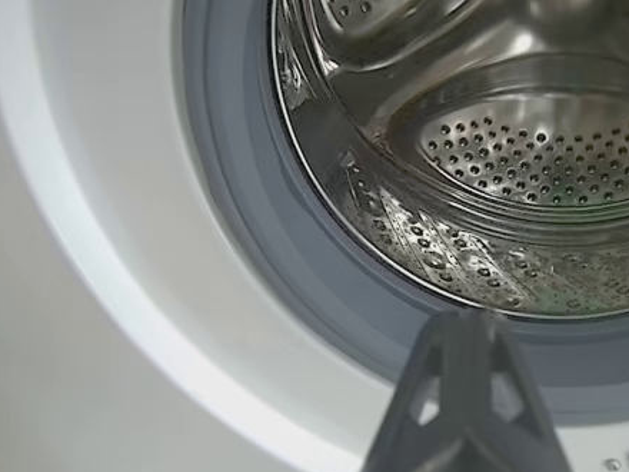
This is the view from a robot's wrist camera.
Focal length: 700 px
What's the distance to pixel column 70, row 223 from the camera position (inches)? 16.0 inches, roughly.
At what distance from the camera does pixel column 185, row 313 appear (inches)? It's roughly 16.9 inches from the lens.
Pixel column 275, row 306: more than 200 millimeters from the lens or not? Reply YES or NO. YES
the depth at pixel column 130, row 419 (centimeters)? 46.6 centimeters, roughly.
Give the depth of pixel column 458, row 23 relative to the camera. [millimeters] I'd say 676 millimeters.
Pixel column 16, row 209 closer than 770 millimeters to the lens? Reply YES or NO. YES
